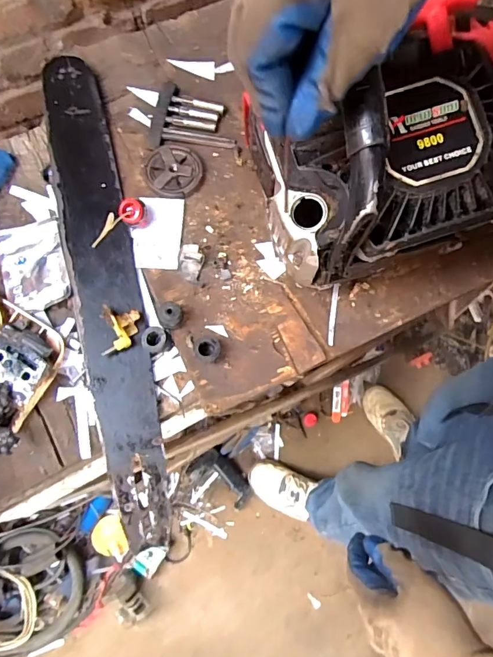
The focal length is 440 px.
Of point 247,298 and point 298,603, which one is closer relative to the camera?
point 247,298

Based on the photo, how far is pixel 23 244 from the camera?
0.470 meters

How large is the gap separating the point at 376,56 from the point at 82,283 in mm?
336

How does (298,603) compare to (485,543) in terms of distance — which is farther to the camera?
(298,603)

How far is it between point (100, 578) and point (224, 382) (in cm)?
95.1

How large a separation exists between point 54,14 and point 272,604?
1284mm

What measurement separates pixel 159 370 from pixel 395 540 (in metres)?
0.422

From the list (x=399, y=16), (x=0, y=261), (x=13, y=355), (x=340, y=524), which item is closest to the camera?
(x=399, y=16)

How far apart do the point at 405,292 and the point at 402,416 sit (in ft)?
2.653

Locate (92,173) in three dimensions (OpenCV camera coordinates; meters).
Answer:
(-0.168, -0.169, 0.478)

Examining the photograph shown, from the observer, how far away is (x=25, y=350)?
0.414m

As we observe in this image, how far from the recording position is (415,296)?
457 mm

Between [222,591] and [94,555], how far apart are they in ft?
1.095

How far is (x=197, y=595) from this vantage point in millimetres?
1090

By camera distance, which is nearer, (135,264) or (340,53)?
(340,53)

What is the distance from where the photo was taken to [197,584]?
109.7 cm

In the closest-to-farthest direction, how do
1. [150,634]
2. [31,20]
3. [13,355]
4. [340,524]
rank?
[13,355] < [31,20] < [340,524] < [150,634]

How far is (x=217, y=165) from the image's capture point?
50.2cm

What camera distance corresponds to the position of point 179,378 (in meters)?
0.442

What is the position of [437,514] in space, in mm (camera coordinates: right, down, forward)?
(223, 216, 509)

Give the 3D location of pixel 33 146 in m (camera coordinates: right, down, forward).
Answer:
(-0.249, -0.213, 0.514)

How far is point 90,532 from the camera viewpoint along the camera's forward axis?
1.108 metres

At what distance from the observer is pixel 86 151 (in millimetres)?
486
